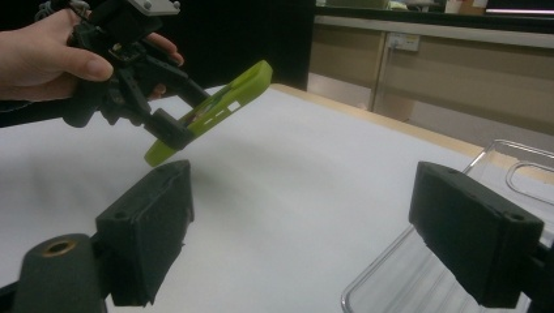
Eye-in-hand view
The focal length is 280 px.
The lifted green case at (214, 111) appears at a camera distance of 252 millimetres.
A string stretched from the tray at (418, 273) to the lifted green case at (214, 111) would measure 217 millimetres.
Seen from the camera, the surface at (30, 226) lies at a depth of 262 millimetres.
